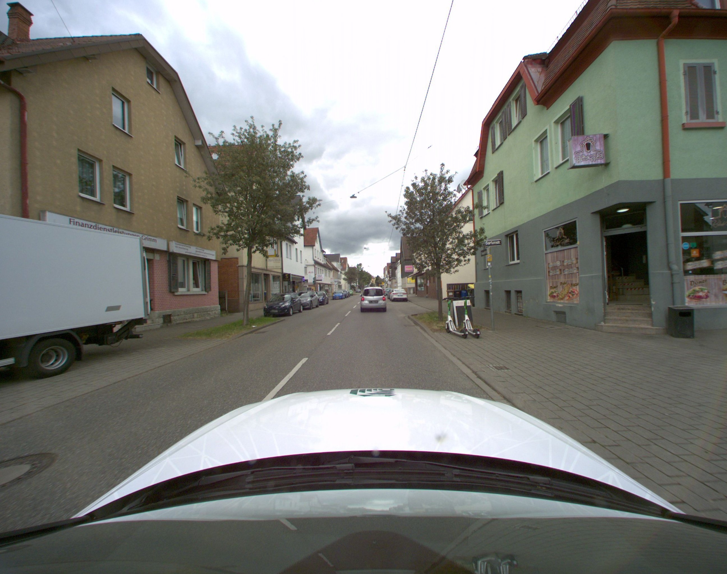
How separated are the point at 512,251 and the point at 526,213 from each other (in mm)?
2147

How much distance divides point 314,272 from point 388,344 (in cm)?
3735

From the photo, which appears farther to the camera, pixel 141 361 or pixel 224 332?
pixel 224 332

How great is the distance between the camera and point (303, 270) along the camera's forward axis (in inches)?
1412

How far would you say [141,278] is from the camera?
729 cm

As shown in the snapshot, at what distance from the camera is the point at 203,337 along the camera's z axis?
947 cm

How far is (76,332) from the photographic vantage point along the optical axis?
5.78 meters

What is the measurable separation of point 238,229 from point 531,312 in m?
12.5

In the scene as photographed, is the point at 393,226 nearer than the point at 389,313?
Yes

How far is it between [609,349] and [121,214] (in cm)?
1563

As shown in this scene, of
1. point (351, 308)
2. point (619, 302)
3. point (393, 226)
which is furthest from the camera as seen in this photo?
point (351, 308)

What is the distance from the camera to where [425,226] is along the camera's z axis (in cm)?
1130

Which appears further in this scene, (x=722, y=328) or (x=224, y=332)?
(x=224, y=332)

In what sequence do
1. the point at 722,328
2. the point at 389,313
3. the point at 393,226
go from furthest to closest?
the point at 389,313 > the point at 393,226 > the point at 722,328

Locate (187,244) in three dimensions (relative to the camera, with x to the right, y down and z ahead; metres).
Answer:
(-9.16, -2.03, 13.76)

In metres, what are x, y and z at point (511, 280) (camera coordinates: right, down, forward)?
(6.65, -0.21, 12.64)

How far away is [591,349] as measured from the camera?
5.96m

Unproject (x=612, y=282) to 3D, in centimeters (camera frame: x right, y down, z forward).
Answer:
(888, -11, 991)

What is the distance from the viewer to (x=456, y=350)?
6.39m

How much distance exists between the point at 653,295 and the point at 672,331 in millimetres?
973

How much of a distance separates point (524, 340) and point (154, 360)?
9262 millimetres

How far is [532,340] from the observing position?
709cm

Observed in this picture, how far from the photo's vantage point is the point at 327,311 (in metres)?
19.2
